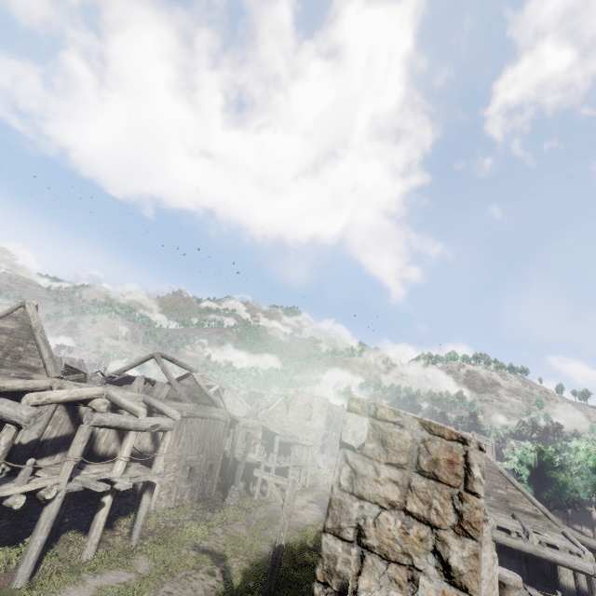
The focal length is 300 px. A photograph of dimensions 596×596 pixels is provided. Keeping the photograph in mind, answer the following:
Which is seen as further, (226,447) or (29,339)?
(226,447)

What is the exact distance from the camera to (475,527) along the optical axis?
2533 millimetres

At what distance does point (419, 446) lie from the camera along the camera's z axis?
2848 mm

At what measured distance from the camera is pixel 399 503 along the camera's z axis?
8.84ft

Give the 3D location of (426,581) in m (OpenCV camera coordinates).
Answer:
(1.05, 2.33, 2.45)

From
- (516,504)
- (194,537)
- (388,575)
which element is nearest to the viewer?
(388,575)

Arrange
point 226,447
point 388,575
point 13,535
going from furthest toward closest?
point 226,447
point 13,535
point 388,575

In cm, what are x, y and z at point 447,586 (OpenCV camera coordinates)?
(121, 233, 241)

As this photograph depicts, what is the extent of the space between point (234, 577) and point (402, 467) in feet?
46.0

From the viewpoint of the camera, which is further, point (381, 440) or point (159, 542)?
point (159, 542)

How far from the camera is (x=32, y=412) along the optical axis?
8930 millimetres

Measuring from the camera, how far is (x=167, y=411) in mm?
15133

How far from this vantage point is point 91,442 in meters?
13.1

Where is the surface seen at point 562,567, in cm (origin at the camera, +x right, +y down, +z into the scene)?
(1360, 1389, 1535)

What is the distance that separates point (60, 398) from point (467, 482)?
12.2 meters

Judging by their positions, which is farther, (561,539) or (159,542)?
(561,539)

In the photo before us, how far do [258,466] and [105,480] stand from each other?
20695 mm

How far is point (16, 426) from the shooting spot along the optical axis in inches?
349

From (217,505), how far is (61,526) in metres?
10.8

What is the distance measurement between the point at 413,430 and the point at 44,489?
12288mm

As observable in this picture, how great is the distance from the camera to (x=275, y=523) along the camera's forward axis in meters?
19.9

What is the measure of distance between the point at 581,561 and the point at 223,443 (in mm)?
21317

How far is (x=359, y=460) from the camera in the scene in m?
2.90
